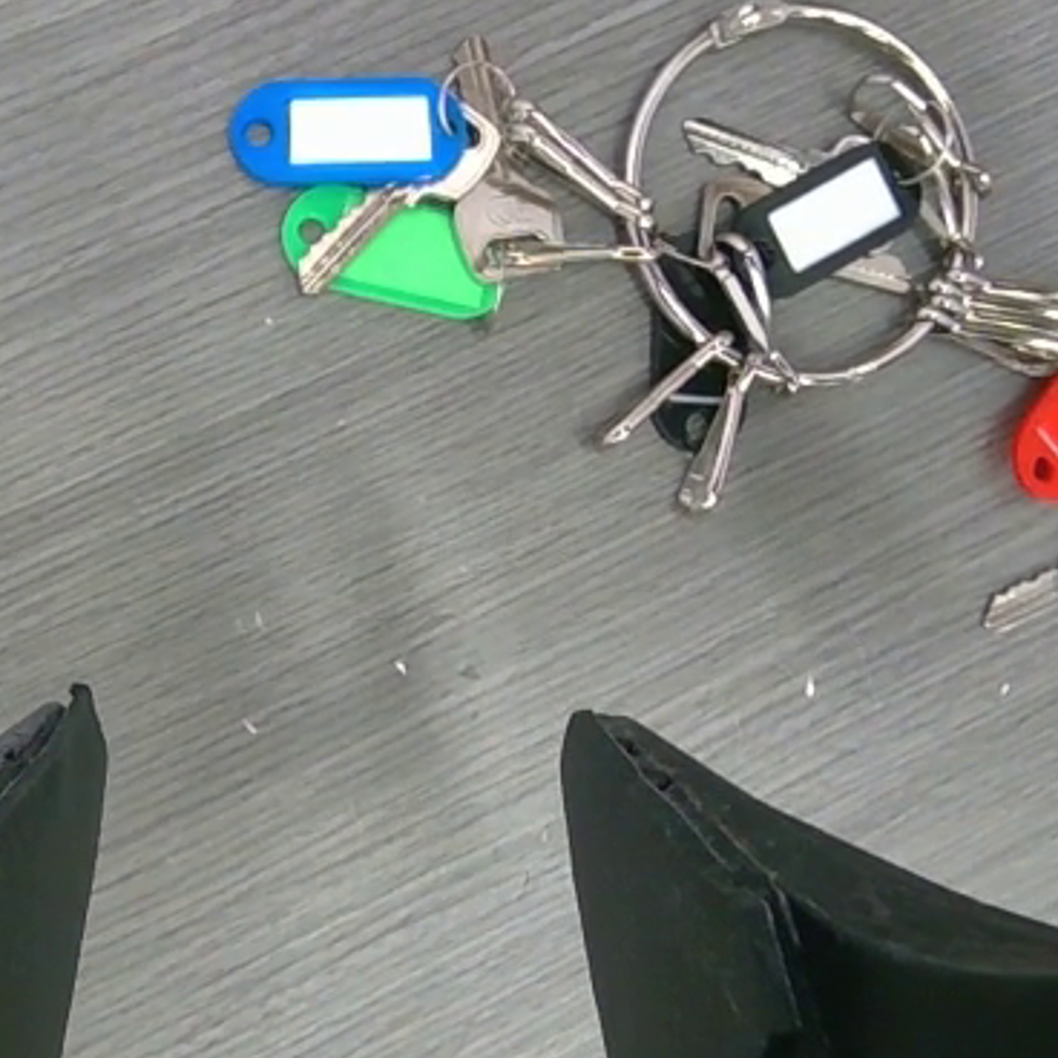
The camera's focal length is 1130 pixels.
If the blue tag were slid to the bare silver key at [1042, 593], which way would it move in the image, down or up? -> down
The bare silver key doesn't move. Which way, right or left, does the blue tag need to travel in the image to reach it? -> right
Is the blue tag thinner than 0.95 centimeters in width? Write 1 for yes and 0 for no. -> 0
